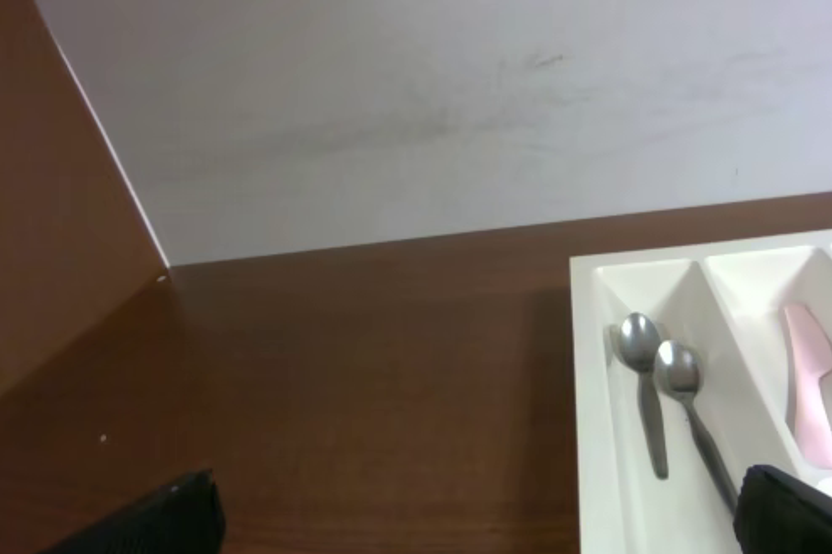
> side-to-side offset of the spoon handle at (x=647, y=394) from fingertips
Measure in mm. Positive means right.
106
> How far in the gripper's pointing direction does the spoon handle at (x=647, y=394) lie beyond the fingertips? Measure in mm.
221
